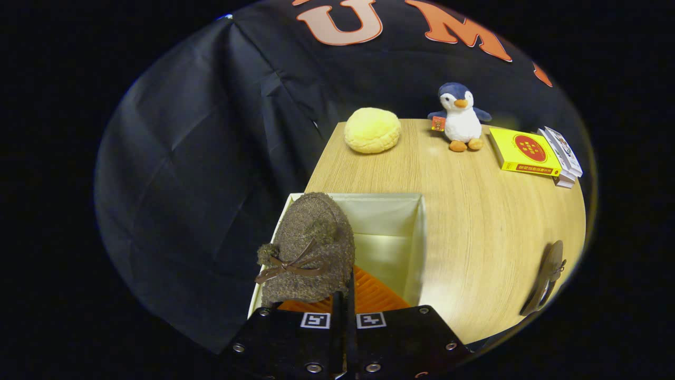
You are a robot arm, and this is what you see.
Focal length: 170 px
Q1. What distance is the wooden table near x=474, y=221 from the camera at (m)?
A1. 0.292 m

Q2. Tell me: the penguin plush near x=460, y=116 or point x=229, y=224, which is nearer the camera?
A2. the penguin plush near x=460, y=116

Q3. i need the depth for the yellow round plush near x=372, y=130
Answer in m.
A3. 0.419 m

Q4. how far is the penguin plush near x=460, y=116 from the wooden table near x=474, y=221 in real life
Answer in m.
A4. 0.308 m

Q5. What's the z-distance of point x=232, y=295 from the camera (m)?
A5. 0.444 m

Q6. Depth comparison between point x=286, y=165 and point x=333, y=173: which is farther?
A6. point x=286, y=165

